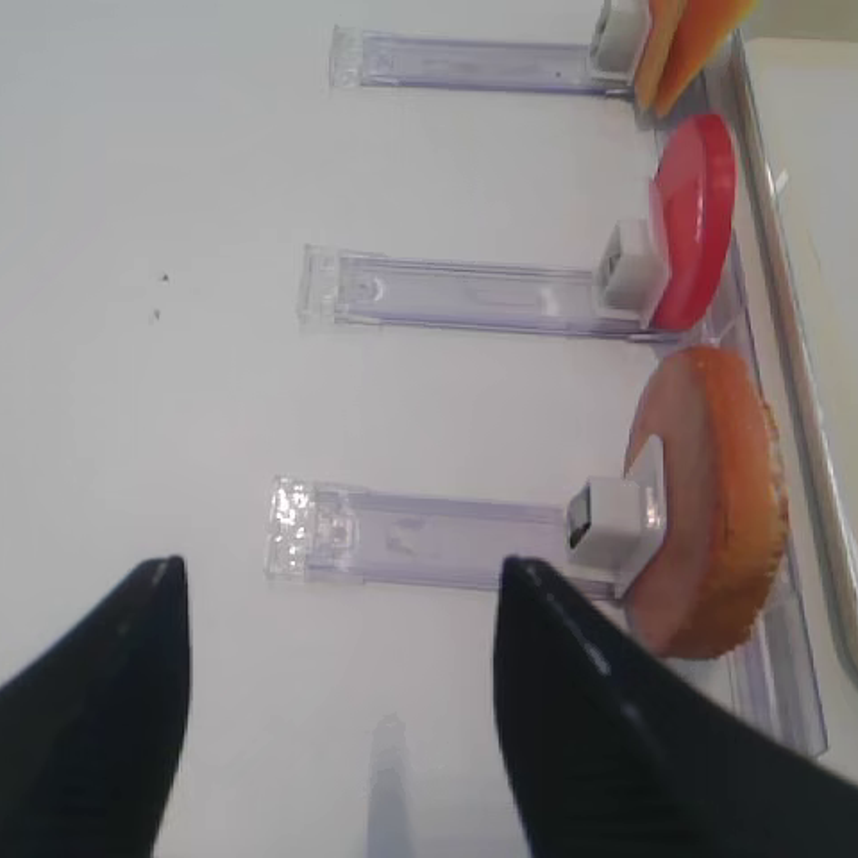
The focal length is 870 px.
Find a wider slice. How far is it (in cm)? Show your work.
Position in the image: (694, 603)
Edges: (706, 347), (706, 656)
Apparent size = 656 - 347 = 309 px
Real size ≈ 9.0 cm
Distance from the camera = focal length · real size / apparent size = 870 · 9.0 / 309 = 25.3 cm
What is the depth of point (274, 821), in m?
0.279
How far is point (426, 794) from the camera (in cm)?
28.2
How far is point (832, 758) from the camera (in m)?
0.287
